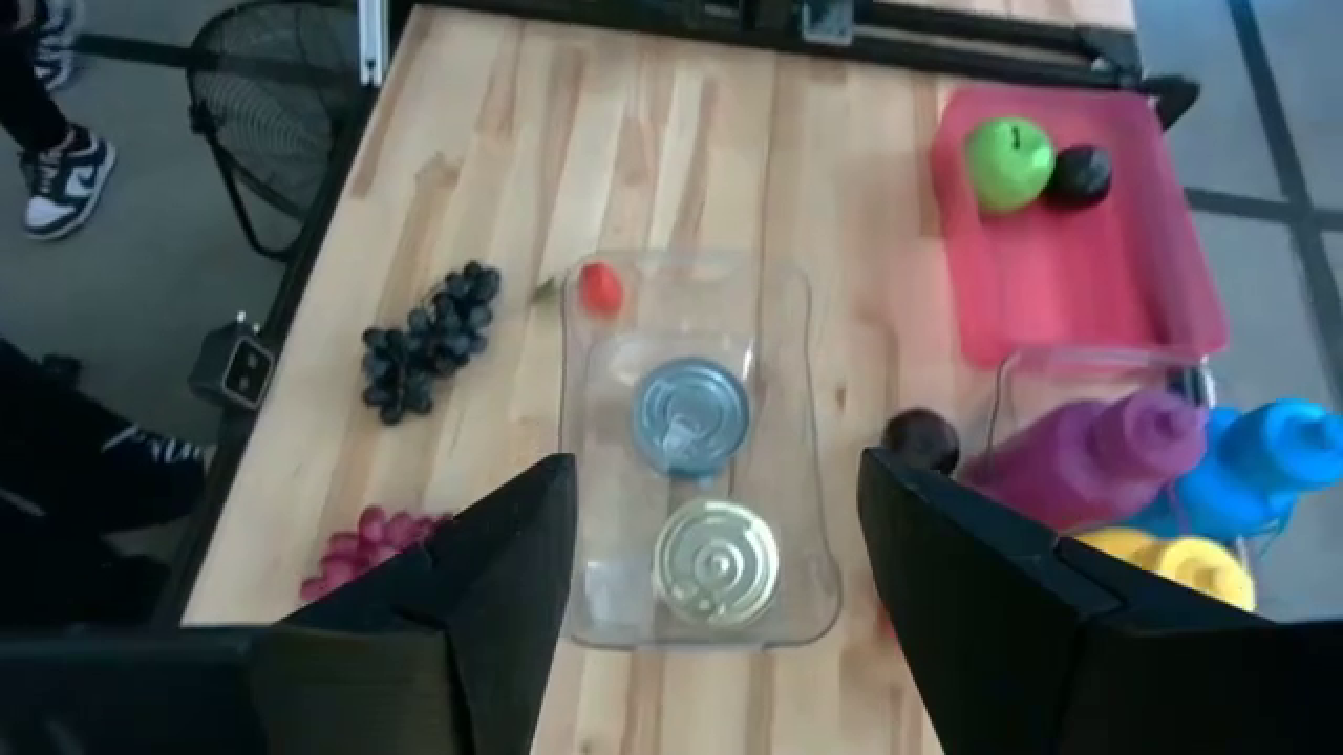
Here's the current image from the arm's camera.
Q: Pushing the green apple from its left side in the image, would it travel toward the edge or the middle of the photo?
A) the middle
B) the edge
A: B
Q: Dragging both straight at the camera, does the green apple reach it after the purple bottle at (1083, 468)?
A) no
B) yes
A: B
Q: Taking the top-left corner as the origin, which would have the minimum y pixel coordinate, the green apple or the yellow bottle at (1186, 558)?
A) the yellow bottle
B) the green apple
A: B
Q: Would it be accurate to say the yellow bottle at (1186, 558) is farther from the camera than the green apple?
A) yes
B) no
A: B
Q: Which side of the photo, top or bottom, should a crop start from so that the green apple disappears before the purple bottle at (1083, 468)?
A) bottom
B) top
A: B
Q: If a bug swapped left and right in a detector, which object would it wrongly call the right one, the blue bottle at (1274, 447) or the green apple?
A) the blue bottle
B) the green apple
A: B
